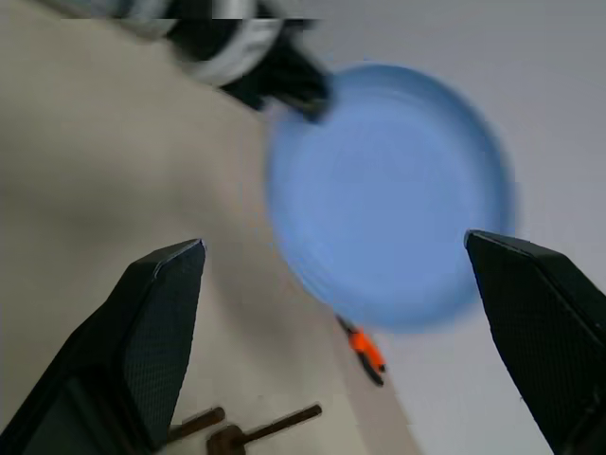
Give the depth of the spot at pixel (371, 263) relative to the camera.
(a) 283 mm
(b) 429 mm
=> a
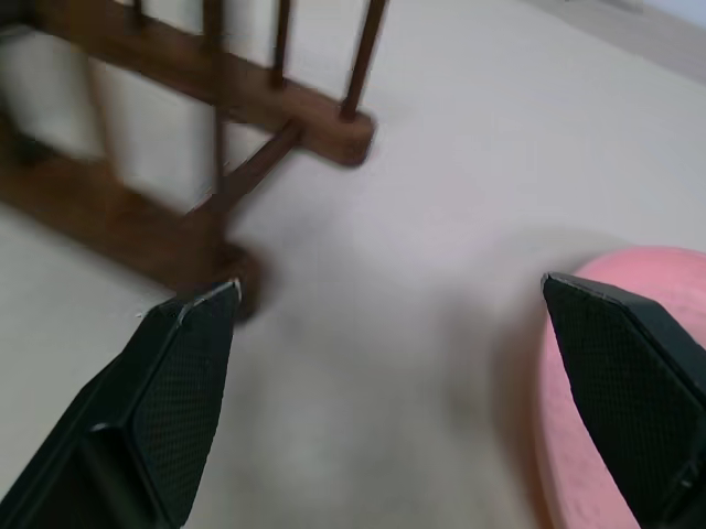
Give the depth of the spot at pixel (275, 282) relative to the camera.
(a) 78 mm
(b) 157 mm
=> b
